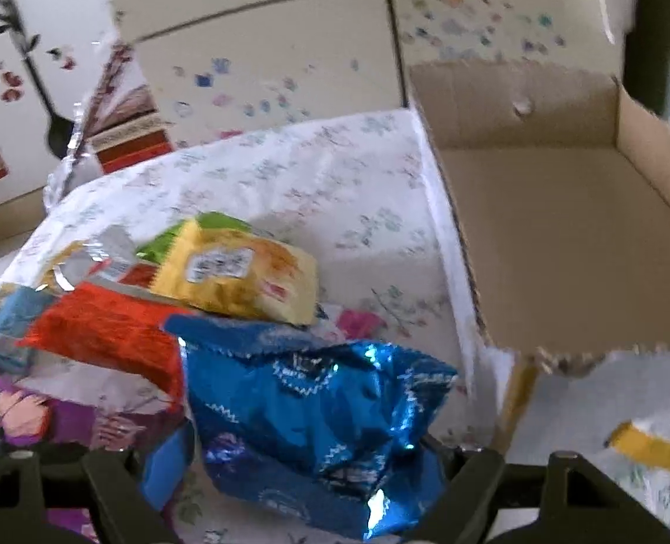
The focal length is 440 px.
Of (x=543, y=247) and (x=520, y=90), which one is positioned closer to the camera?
(x=543, y=247)

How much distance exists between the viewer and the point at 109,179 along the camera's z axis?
0.474 m

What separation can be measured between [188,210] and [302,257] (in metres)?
0.159

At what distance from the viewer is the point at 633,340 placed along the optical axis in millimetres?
189

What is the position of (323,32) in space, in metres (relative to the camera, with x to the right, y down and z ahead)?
(-0.006, -0.242, 0.393)

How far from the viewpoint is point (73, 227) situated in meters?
0.403

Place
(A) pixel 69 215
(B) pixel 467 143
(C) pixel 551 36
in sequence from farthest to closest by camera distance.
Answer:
(A) pixel 69 215
(C) pixel 551 36
(B) pixel 467 143

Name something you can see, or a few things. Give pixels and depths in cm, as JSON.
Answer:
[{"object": "shiny blue pack", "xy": [308, 427], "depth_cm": 11.6}, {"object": "cardboard box", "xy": [501, 98], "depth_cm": 32.1}]

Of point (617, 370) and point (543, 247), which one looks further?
point (543, 247)

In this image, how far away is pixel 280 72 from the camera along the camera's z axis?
0.422 metres

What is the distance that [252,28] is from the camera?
389mm

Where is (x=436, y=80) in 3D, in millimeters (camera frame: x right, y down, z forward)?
(81, -151, 316)

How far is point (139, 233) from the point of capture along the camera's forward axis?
0.355 meters

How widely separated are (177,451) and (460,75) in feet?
1.064

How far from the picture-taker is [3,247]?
107.1 cm

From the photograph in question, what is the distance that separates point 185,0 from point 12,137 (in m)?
0.915

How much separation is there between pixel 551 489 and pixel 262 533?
0.428ft

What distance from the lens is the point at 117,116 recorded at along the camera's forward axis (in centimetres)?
65.7
